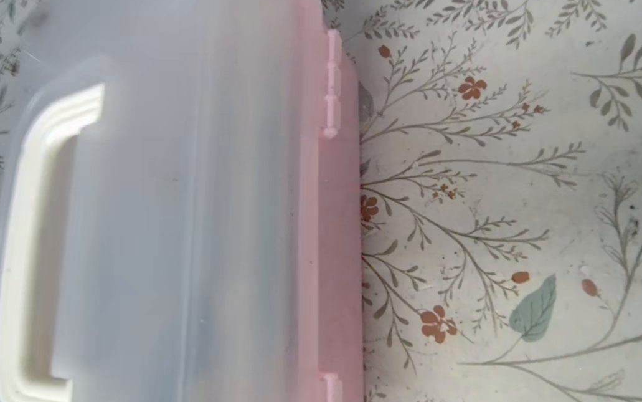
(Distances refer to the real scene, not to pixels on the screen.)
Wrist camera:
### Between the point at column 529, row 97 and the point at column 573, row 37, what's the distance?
They're about 3.7 centimeters apart.

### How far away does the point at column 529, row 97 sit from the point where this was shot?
Close to 21.9 centimeters.

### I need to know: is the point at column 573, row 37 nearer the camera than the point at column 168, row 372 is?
no

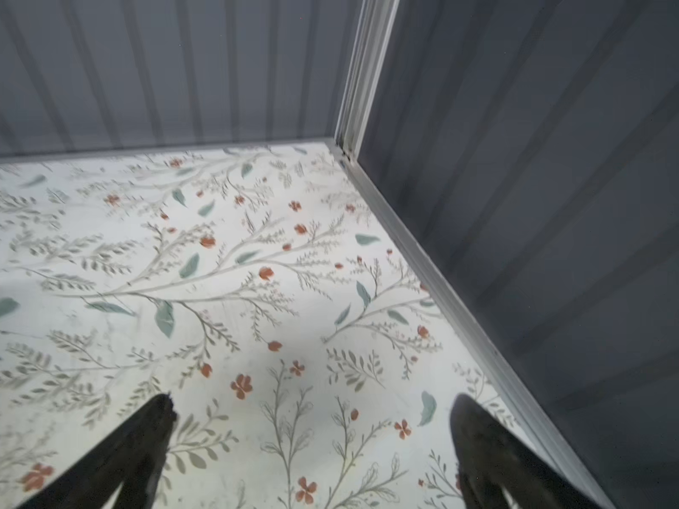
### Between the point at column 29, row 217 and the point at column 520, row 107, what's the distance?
They're about 49.6 centimeters apart.

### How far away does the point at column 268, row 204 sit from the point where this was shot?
Close to 35.6 centimeters.

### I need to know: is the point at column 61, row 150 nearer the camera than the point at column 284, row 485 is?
no

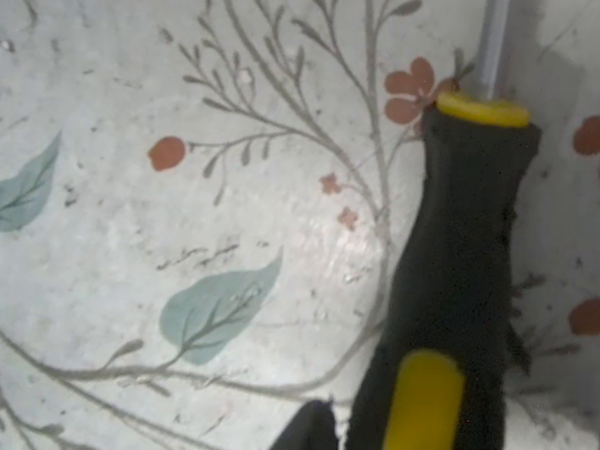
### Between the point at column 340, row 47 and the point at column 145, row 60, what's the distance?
They're about 3.8 centimeters apart.

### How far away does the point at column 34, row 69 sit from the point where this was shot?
Close to 12.5 centimeters.

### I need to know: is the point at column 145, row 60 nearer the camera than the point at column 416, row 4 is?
no

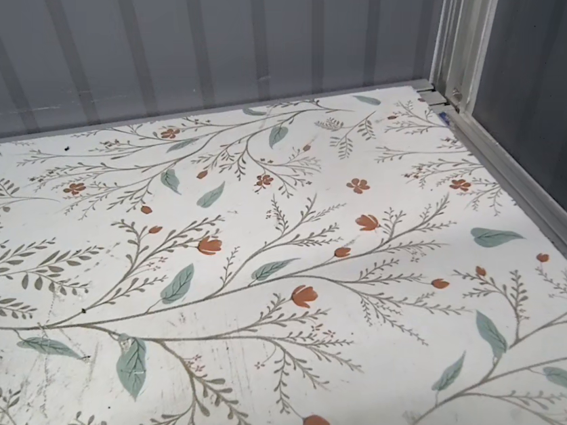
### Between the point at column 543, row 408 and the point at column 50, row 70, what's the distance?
They're about 45.2 centimeters apart.

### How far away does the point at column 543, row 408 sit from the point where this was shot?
Close to 20.1 centimeters.

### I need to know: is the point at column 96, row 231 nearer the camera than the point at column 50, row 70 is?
yes

